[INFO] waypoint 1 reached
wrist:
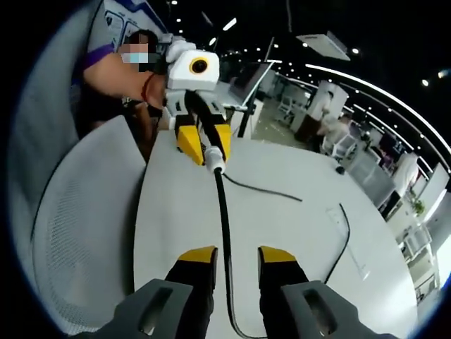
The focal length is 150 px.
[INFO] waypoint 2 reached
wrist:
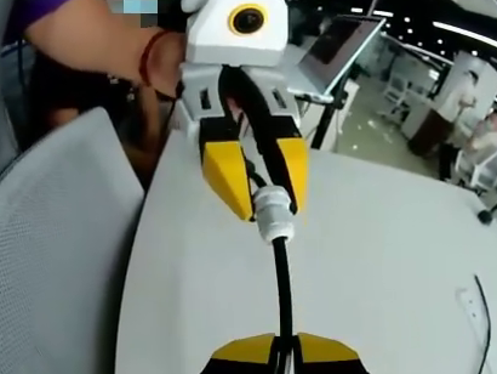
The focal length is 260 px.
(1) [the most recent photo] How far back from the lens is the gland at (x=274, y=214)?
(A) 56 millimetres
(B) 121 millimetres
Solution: B
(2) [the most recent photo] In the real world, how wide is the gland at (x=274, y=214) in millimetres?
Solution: 18 millimetres
